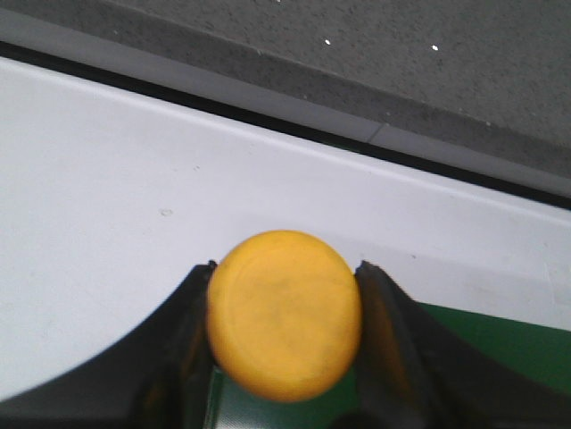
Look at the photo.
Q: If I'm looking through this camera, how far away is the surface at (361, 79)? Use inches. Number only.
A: 14.7
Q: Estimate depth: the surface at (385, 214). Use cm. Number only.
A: 43.2
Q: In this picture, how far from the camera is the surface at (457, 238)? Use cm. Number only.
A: 44.4
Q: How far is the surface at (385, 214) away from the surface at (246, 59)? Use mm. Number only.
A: 199
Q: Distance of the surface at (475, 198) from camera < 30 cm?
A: no
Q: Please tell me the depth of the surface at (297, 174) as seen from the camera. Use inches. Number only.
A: 16.7
